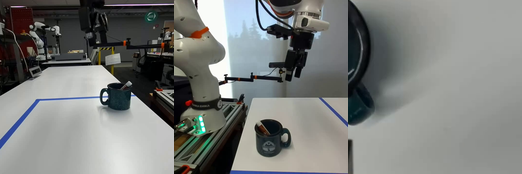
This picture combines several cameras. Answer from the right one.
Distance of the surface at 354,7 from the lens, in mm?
305 mm

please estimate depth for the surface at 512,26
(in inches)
16.0 in

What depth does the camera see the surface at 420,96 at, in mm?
410 mm

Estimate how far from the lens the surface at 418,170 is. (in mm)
422 mm

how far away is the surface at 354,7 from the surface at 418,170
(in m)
0.205 m

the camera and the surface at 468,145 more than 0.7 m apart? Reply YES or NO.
NO

